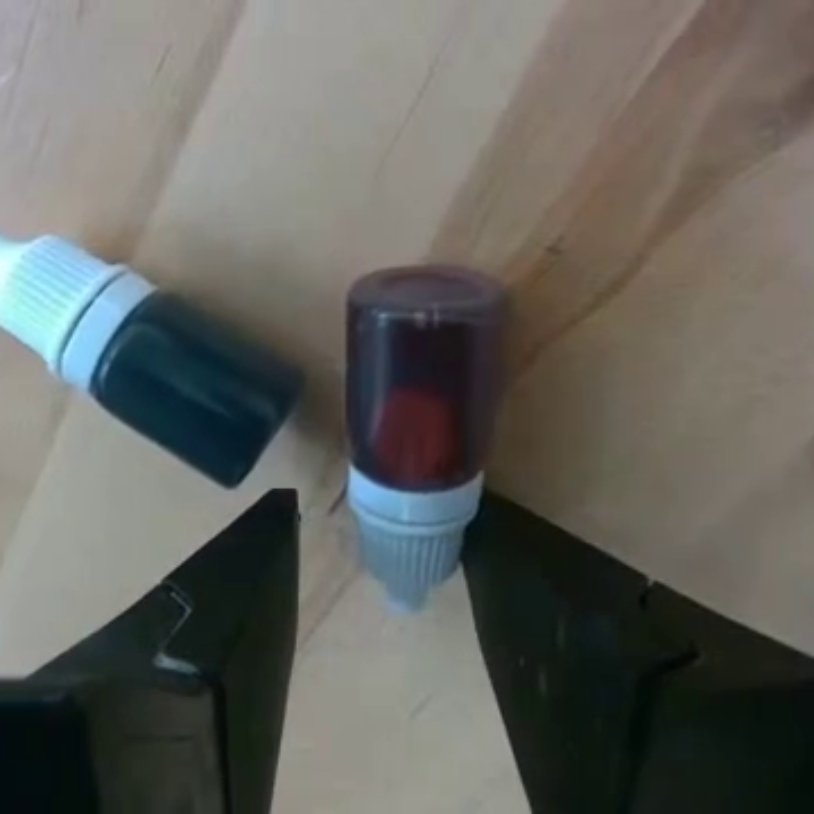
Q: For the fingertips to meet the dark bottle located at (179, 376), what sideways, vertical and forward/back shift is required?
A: 3.0 cm to the left; 2.5 cm up; 0.5 cm back.
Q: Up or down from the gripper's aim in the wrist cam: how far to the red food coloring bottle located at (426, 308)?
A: 3.6 cm up.
